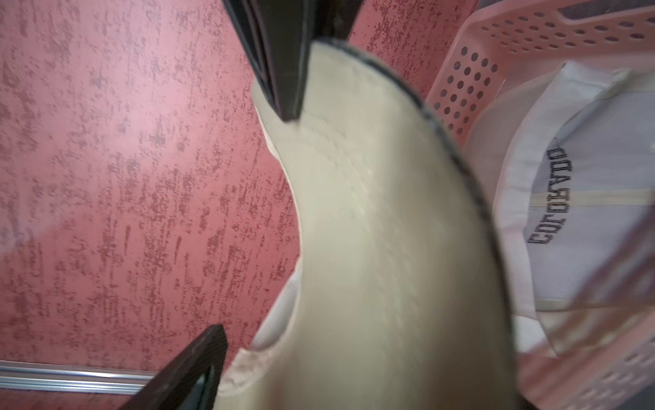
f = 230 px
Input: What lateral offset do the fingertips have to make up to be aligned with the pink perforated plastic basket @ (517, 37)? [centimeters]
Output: Roughly 19.6 centimeters right for the pink perforated plastic basket @ (517, 37).
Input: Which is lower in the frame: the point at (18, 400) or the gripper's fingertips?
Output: In the frame, the point at (18, 400) appears lower than the gripper's fingertips.
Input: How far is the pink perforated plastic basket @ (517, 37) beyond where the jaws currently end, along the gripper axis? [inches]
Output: About 8.6 inches, forward only.
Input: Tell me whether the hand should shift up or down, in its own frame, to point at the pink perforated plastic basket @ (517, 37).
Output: In gripper coordinates, the vertical direction toward the pink perforated plastic basket @ (517, 37) is up.
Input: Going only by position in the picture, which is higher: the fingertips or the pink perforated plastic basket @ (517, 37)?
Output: The pink perforated plastic basket @ (517, 37) is higher in the picture.
